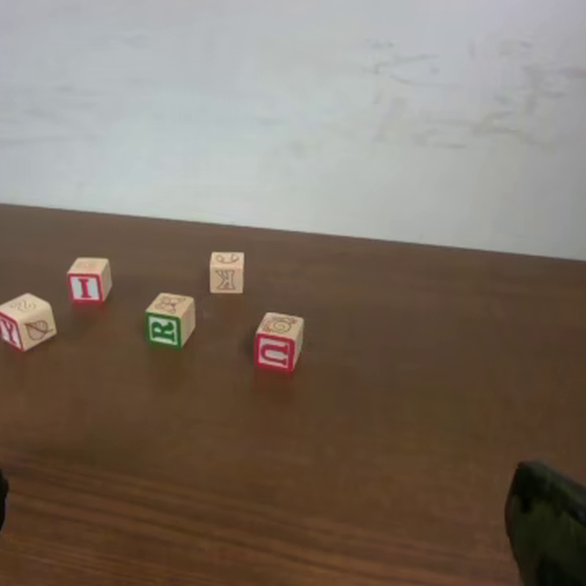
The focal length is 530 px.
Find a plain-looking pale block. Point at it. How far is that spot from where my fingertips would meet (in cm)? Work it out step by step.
Where the fingertips would meet: at (251, 485), depth: about 9.5 cm
Plain-looking pale block: at (23, 314), depth: about 40.1 cm
Forward = object depth - fingertip depth = 40.1 - 9.5 = 30.6 cm
Right of the fingertips: about -17.4 cm
Down from the fingertips: about -1.7 cm
Total distance = sqrt(forward^2 + right^2 + down^2) = sqrt(30.6^2 + (-17.4)^2 + (-1.7)^2) = 35.2 cm
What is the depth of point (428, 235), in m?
0.61
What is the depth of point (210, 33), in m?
0.55
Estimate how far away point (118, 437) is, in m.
0.33
